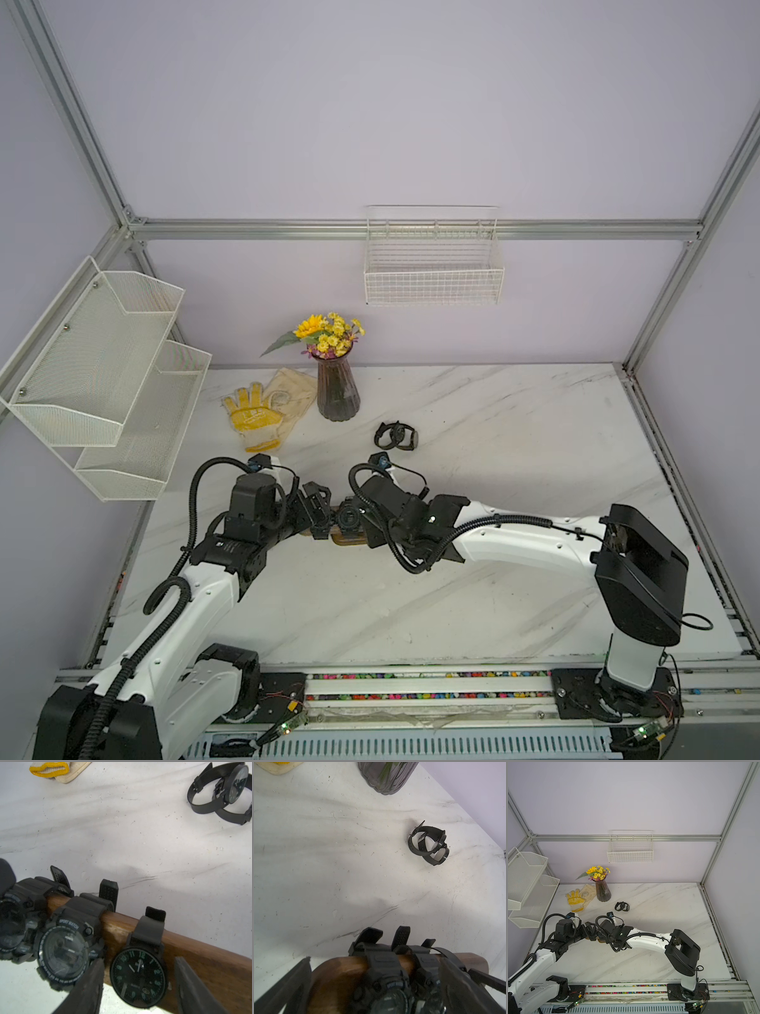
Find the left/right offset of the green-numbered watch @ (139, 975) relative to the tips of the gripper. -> 0.001 m to the right
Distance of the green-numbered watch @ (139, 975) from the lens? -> 0.095 m
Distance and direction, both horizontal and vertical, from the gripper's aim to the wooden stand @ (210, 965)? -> 0.049 m to the right; 0.001 m up
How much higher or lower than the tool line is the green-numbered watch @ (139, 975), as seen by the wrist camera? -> 0.006 m down
